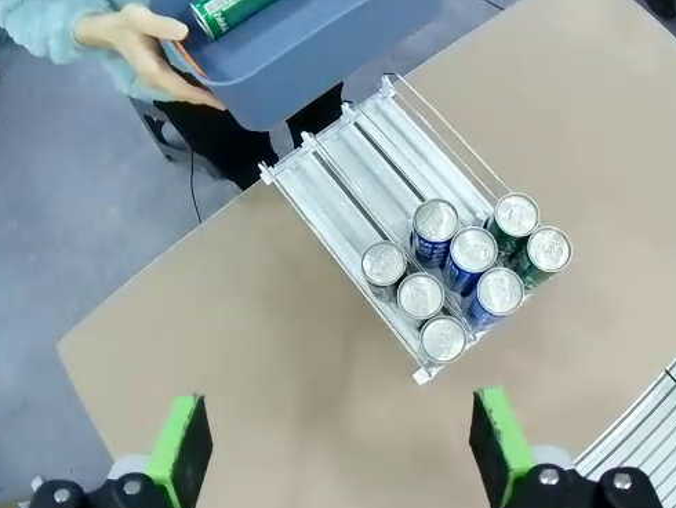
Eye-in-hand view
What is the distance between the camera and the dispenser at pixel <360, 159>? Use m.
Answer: 0.715 metres.
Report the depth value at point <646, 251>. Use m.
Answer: 0.632 metres.
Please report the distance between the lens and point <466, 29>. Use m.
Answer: 1.799 metres.
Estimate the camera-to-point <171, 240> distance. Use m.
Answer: 1.688 metres.
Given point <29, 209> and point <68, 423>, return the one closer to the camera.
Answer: Point <68, 423>.
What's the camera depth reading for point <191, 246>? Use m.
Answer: 0.718 metres.
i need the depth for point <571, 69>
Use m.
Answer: 0.715 metres.
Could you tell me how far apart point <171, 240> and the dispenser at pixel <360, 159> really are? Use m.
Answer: 1.158 metres.
